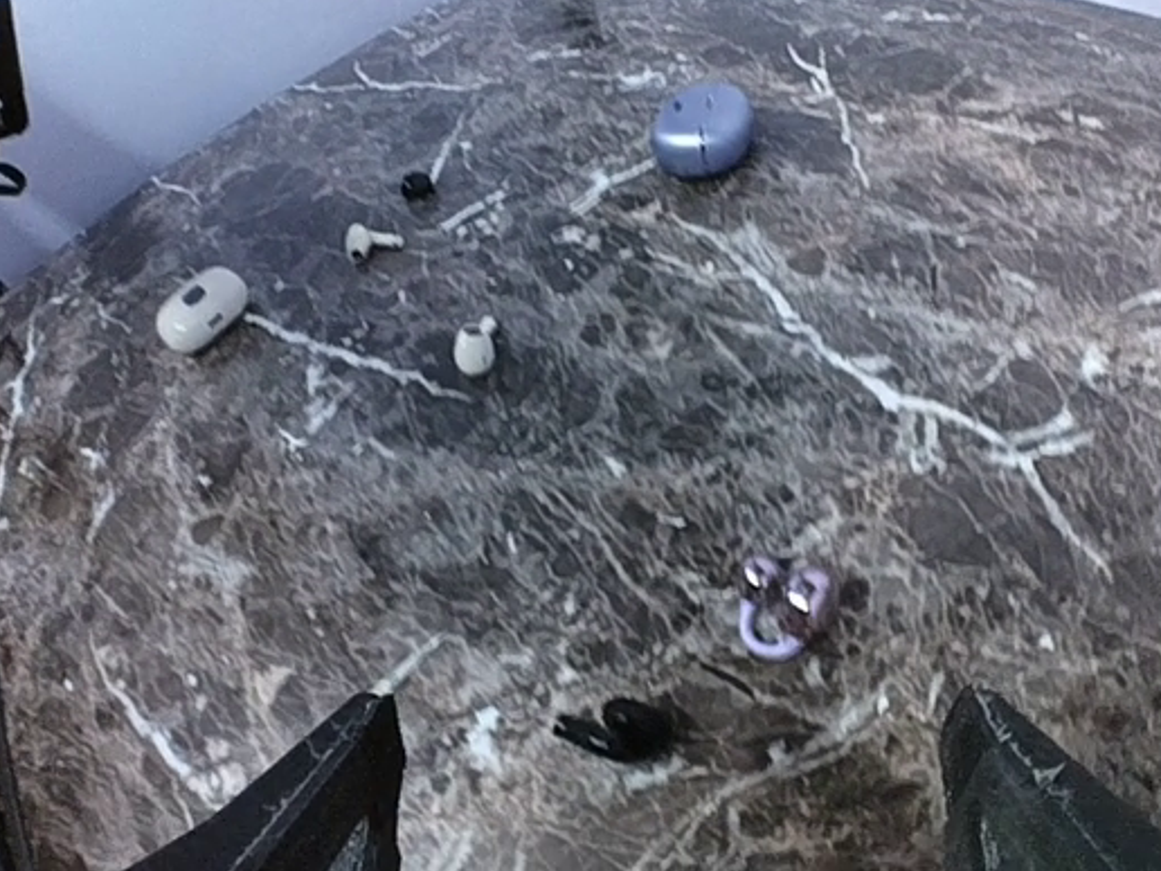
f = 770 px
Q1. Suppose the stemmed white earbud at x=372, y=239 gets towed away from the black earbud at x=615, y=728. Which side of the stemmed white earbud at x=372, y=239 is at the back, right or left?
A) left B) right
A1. B) right

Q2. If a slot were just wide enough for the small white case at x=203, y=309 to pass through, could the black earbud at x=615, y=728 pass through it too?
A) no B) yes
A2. B) yes

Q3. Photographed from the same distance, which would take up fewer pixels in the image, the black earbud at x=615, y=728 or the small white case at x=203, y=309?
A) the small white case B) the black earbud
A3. B) the black earbud

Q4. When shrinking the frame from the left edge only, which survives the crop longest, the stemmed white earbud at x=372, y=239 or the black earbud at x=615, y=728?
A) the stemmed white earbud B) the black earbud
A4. B) the black earbud

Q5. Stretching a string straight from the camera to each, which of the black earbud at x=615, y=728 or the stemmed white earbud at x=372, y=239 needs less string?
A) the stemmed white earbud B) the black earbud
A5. B) the black earbud

